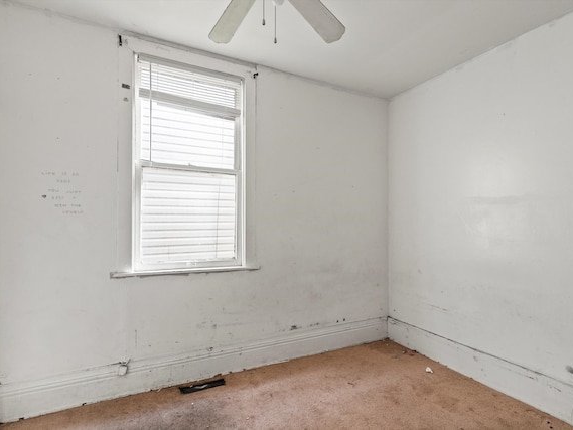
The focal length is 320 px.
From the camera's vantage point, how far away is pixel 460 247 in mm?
2758

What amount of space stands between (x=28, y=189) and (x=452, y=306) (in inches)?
133

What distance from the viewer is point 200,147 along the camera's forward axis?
2.65 m

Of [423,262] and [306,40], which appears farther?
[423,262]

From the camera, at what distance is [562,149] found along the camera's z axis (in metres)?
2.11

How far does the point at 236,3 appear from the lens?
5.34 ft

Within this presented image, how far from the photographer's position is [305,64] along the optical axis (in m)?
2.81

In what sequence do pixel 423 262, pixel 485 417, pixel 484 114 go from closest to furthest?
pixel 485 417 < pixel 484 114 < pixel 423 262

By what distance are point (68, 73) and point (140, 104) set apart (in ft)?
1.55

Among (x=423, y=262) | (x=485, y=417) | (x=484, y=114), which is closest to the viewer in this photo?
(x=485, y=417)

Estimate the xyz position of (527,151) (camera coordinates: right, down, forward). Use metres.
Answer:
(1.76, -0.46, 2.31)

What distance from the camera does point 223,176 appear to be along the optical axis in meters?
2.74

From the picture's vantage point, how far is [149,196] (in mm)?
2462

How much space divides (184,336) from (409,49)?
2921 millimetres

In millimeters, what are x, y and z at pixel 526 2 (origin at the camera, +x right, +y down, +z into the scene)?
(1500, -1329, 1972)

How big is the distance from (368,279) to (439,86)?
202 centimetres

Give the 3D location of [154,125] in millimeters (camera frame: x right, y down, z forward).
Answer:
(-1034, -702, 2484)

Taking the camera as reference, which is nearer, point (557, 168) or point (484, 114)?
point (557, 168)

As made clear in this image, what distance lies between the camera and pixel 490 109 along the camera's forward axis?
253cm

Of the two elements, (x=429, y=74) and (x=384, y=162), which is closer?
(x=429, y=74)

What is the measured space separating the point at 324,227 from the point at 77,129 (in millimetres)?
2187

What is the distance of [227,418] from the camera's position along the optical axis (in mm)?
2058

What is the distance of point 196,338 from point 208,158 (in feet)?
4.86
